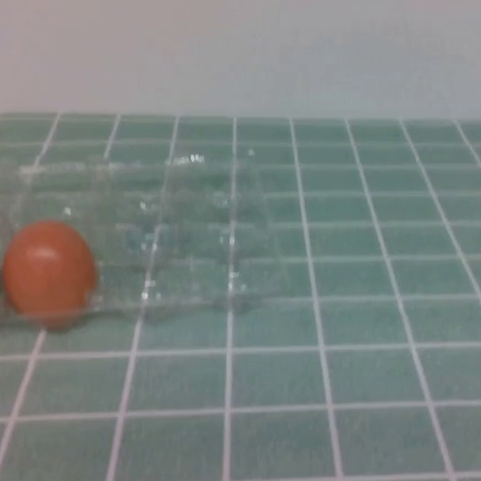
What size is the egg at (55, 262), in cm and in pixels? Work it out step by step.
True size ≈ 4.9 cm
Edges: (23, 314), (75, 230)
Size in the image = √((75 − 23)² + (314 − 230)²) = 99 px
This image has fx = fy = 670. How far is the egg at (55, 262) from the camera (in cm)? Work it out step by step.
Distance from the camera = focal length × true size / size in the image = 670 × 4.9 / 99 = 33.2 cm
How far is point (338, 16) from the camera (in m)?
0.533
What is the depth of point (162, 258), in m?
0.405
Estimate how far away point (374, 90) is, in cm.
57.5
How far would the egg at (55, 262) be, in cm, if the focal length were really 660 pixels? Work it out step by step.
Distance from the camera = focal length × true size / size in the image = 660 × 4.9 / 99 = 32.7 cm
